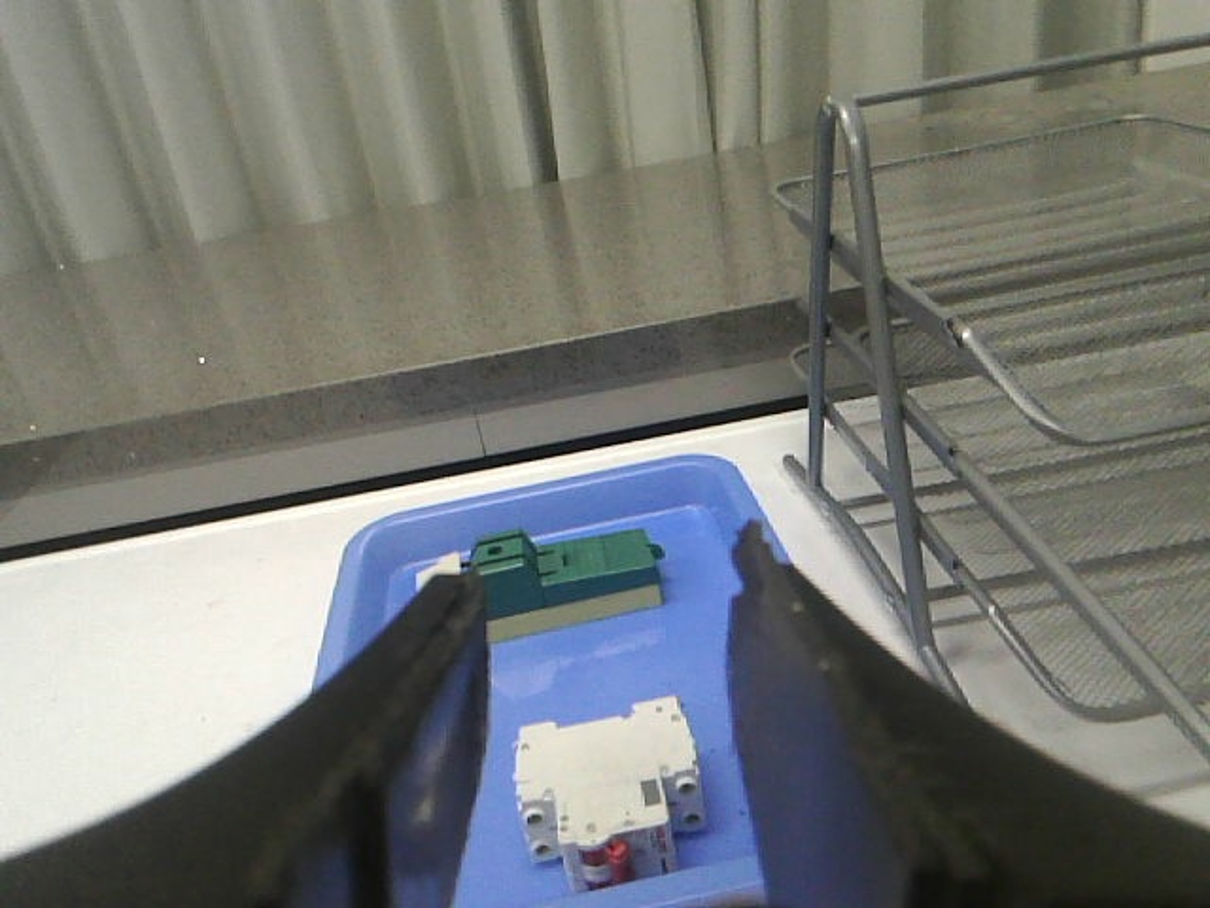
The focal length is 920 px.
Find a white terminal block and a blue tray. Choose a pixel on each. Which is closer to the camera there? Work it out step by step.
White terminal block: at (615, 780), depth ≈ 38.4 cm
Blue tray: at (581, 672), depth ≈ 49.8 cm
Comparison: 38.4 < 49.8
Answer: white terminal block
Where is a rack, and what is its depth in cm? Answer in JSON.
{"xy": [1031, 269], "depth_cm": 49.2}
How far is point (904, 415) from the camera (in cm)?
43.2
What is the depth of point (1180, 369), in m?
0.376
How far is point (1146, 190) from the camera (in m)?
0.592
